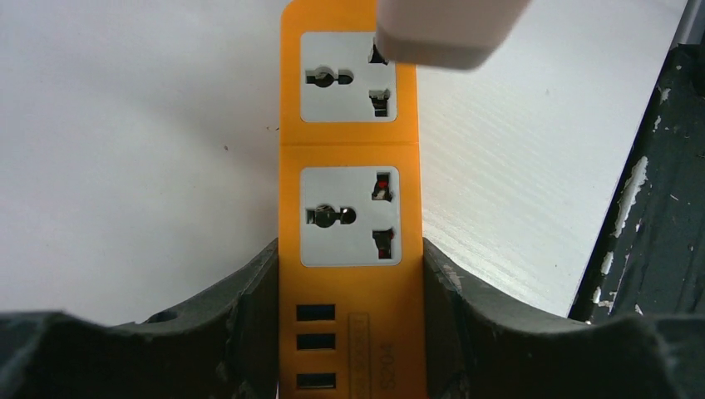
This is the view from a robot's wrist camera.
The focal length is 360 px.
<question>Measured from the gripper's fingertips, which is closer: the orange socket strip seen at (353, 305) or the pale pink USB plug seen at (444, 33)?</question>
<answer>The orange socket strip.</answer>
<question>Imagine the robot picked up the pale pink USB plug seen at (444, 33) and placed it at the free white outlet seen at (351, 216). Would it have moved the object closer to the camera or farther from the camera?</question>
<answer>Farther.</answer>
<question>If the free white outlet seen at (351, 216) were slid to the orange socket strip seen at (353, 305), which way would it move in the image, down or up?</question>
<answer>Down.</answer>
